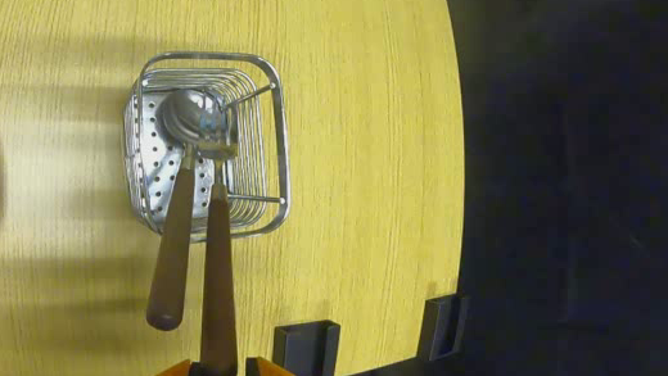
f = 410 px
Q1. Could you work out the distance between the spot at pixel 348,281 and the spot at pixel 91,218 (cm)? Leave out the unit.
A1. 23

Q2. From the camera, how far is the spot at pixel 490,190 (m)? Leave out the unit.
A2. 0.69

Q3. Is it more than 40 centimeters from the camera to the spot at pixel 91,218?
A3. no

